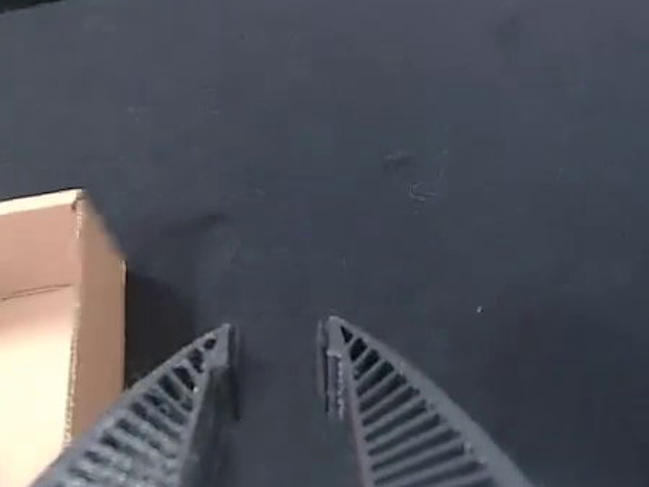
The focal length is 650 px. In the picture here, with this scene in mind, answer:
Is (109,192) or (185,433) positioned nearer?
(185,433)

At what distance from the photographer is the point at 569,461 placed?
8.21 inches

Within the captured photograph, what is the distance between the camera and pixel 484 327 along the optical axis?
236 millimetres

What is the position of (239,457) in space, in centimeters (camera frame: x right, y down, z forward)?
(-2.9, 7.3, 22.0)

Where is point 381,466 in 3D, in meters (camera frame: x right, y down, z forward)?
(0.009, 0.034, 0.099)

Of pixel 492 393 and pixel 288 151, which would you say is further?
pixel 288 151

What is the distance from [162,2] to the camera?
14.23 inches

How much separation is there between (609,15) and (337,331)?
256 millimetres

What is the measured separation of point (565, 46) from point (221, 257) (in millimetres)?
184

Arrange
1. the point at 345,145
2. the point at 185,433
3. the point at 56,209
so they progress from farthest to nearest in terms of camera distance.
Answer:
the point at 345,145 → the point at 56,209 → the point at 185,433

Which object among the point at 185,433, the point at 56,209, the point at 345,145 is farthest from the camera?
the point at 345,145

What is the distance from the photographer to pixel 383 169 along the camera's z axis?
11.04 inches

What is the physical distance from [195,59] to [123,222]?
10.3 cm

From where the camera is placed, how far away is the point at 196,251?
0.268 m

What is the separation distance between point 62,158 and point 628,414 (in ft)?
0.852

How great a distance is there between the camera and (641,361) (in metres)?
0.223

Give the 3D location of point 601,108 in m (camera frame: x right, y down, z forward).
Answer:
(0.117, -0.058, 0.282)

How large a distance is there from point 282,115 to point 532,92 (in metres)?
0.112

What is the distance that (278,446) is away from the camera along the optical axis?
0.221 m

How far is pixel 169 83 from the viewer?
32.6 centimetres

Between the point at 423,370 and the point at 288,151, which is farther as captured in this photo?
the point at 288,151

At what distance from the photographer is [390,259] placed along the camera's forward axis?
256 mm

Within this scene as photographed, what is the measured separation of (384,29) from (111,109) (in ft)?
0.466
